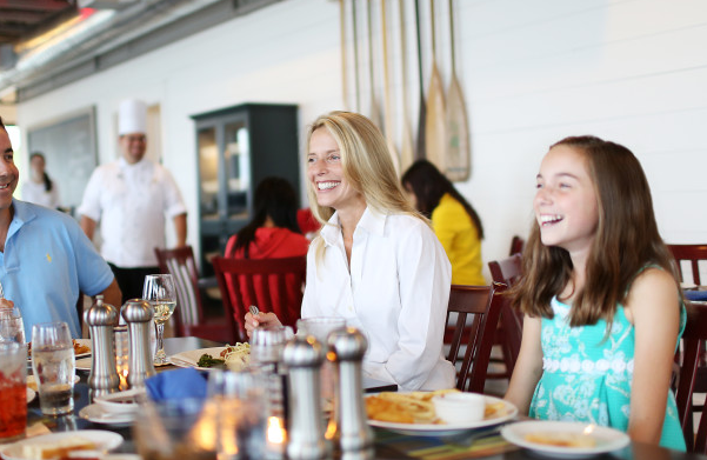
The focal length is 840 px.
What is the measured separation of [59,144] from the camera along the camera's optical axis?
1204 cm

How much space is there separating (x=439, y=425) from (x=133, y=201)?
15.9 feet

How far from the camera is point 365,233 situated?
2.31 meters

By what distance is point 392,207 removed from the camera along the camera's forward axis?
7.64ft

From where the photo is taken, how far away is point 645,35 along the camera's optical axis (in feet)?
14.0

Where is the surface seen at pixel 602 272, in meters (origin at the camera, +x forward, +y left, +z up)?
(1.72, -0.50, -0.08)

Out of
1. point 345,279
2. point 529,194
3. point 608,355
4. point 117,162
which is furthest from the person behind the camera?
point 117,162

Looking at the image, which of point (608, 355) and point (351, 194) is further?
point (351, 194)

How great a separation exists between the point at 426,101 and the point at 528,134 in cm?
86

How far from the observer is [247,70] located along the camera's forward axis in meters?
7.57

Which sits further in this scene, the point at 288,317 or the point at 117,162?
the point at 117,162

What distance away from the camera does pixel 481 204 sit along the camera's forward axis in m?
5.30

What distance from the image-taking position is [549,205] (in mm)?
1787

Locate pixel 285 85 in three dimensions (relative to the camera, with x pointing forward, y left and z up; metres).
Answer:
(7.07, 0.57, 1.22)

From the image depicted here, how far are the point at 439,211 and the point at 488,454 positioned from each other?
128 inches

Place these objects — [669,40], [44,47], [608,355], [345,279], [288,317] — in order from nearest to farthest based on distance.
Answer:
1. [608,355]
2. [345,279]
3. [288,317]
4. [669,40]
5. [44,47]

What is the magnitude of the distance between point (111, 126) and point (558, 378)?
9.25 metres

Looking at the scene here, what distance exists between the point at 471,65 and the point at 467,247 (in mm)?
1409

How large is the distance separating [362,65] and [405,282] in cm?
419

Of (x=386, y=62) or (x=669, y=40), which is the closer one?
(x=669, y=40)

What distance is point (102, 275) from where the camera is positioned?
280cm

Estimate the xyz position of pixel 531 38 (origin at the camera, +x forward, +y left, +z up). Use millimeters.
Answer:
(4892, -1015, 1099)

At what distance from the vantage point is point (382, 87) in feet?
19.6
